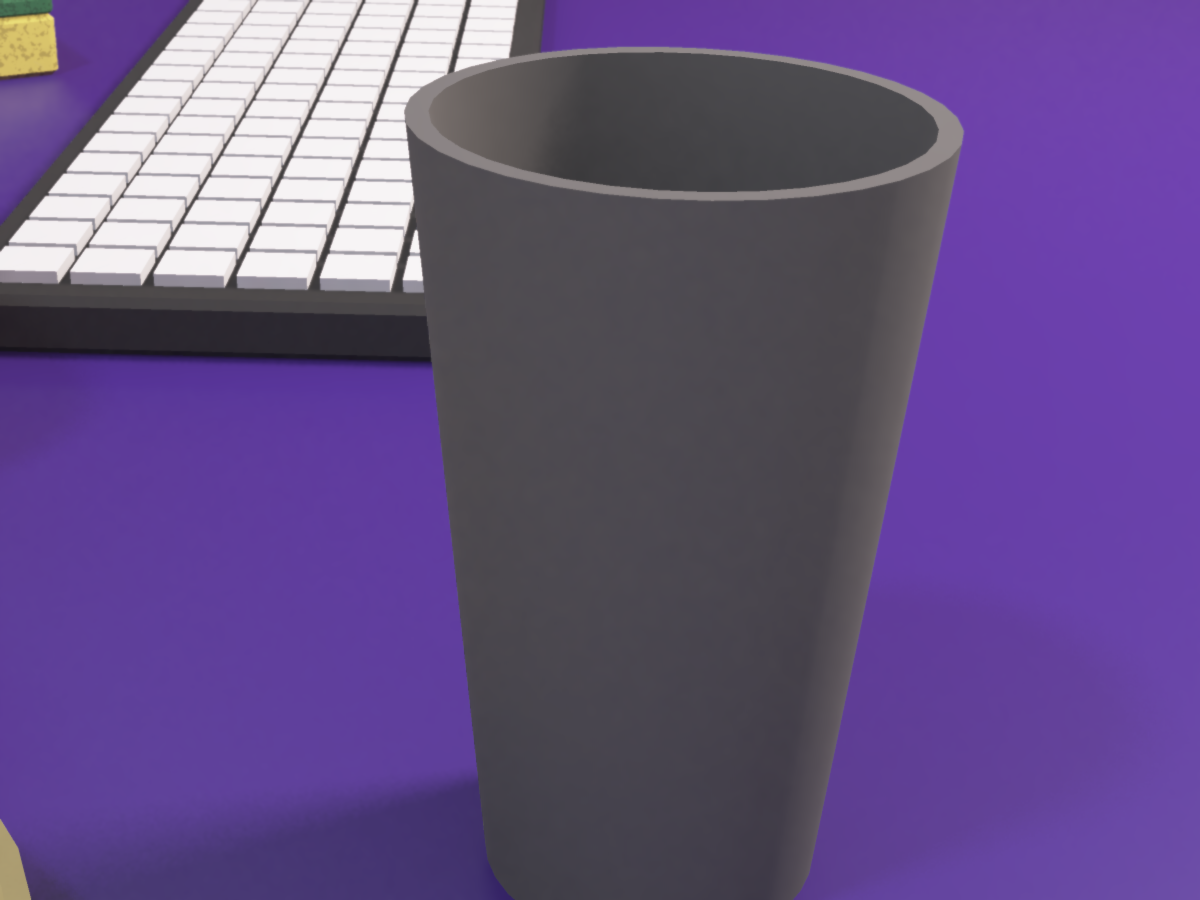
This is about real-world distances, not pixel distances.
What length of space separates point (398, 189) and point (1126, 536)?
219mm

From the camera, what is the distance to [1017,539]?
14.92 inches

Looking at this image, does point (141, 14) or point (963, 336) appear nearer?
point (963, 336)

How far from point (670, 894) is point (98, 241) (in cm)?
26.6

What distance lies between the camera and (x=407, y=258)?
1.549 feet

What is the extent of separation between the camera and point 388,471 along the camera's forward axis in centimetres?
39.8

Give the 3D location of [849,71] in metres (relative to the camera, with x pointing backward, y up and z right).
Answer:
(-0.264, 0.051, 0.033)

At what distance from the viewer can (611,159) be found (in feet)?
0.899

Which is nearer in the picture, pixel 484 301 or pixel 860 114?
pixel 484 301

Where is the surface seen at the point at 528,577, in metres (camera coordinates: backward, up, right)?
(-0.243, -0.016, -0.009)

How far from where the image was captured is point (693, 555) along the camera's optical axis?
235 mm

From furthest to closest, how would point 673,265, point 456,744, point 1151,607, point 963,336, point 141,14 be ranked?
point 141,14 → point 963,336 → point 1151,607 → point 456,744 → point 673,265

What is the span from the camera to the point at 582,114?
0.271 metres

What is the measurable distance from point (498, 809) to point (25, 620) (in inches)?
4.44

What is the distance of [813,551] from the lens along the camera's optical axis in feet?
0.790

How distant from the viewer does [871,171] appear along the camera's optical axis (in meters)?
0.261
